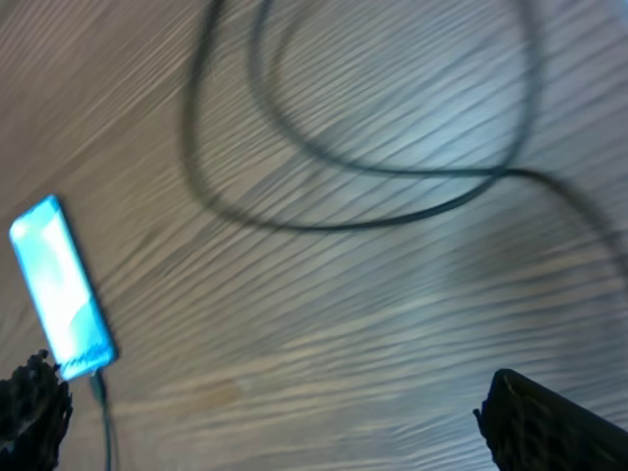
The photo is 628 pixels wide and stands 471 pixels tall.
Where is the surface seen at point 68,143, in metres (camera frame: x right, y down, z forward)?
(-0.216, -0.081, 0.357)

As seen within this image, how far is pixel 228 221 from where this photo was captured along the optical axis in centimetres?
30.7

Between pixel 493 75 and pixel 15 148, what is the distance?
411 millimetres

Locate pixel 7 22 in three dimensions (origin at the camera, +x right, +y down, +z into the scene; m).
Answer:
(-0.286, -0.199, 0.372)

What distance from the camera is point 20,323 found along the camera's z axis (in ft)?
1.325

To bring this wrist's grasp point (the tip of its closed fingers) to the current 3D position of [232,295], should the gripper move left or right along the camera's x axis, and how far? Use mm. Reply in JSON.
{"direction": "left", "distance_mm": 53}

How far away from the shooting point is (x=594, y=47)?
221mm

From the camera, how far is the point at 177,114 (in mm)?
314

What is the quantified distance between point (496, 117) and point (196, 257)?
0.221 metres

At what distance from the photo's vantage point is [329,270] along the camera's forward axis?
283 mm

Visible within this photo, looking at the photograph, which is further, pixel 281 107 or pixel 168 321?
pixel 168 321

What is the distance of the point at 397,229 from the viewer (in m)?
0.264

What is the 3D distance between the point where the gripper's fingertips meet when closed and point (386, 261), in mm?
182

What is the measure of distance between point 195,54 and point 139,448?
33.2 centimetres

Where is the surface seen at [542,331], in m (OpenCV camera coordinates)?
(0.125, 0.053, 0.242)

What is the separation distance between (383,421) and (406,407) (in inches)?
0.74

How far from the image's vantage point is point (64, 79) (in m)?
0.352

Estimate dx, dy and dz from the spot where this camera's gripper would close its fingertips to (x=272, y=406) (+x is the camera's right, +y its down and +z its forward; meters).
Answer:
(-0.023, 0.090, 0.214)

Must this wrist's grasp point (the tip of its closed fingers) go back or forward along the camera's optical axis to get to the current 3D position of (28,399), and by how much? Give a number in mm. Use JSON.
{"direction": "back", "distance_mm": 20}

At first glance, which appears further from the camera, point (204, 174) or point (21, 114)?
point (21, 114)

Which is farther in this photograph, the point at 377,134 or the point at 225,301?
the point at 225,301

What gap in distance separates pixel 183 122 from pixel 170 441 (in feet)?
0.859

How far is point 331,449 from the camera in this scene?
11.61 inches

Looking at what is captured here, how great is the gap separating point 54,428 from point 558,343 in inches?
9.58

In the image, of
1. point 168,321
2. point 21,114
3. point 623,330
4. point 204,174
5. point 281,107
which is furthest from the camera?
point 21,114

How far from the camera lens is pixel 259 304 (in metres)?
0.304

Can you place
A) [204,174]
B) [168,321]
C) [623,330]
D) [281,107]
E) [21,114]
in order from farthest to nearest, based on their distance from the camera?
[21,114] → [168,321] → [204,174] → [281,107] → [623,330]
